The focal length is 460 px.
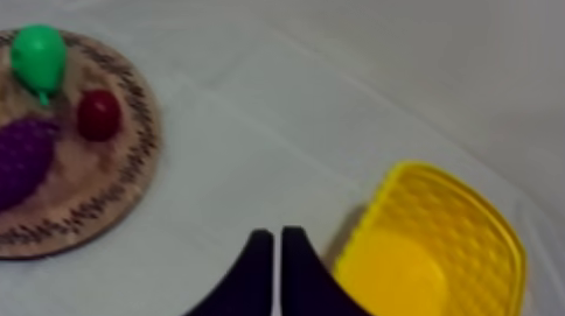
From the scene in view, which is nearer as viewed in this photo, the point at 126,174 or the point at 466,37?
the point at 126,174

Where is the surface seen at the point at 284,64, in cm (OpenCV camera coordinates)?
(0.2, -12.9, 61.8)

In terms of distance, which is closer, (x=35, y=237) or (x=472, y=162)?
(x=35, y=237)

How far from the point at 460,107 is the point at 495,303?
312mm

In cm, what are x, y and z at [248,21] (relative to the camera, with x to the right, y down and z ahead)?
(-5.2, -20.2, 65.1)

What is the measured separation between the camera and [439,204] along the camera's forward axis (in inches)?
18.07

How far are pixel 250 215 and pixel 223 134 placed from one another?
0.104m

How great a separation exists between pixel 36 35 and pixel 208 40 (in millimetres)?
241

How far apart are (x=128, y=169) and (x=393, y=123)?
1.217ft

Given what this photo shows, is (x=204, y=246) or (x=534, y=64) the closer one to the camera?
(x=204, y=246)

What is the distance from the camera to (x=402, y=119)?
0.636 meters

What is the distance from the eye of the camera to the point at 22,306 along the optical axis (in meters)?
0.319

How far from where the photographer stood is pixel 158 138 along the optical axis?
45.8 centimetres

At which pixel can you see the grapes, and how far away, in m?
(12, 166), 0.350 m

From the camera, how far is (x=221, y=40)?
0.605 metres

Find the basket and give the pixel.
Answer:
(439, 268)

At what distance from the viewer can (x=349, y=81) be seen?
64.7 cm

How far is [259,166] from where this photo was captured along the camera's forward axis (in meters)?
0.498

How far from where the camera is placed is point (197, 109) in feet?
1.698
